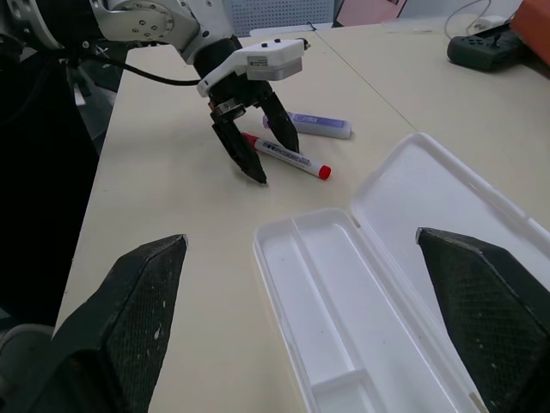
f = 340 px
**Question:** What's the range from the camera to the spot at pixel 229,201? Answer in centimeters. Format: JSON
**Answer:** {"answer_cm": 35.0}

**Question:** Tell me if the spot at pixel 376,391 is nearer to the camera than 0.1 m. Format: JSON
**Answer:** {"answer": false}

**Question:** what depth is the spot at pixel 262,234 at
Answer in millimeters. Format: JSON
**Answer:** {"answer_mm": 310}

